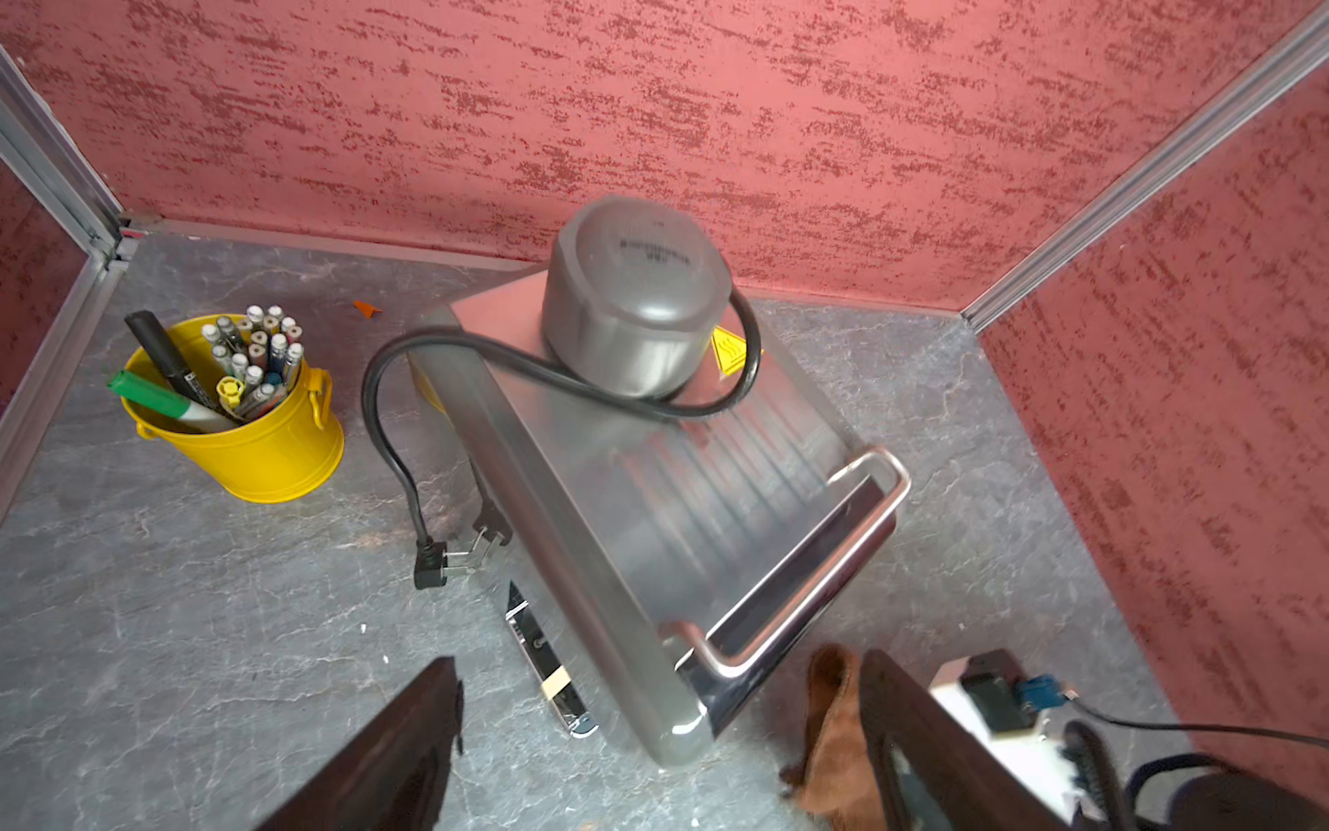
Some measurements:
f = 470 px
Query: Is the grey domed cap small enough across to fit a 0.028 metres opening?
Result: no
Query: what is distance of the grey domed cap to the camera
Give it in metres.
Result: 0.170
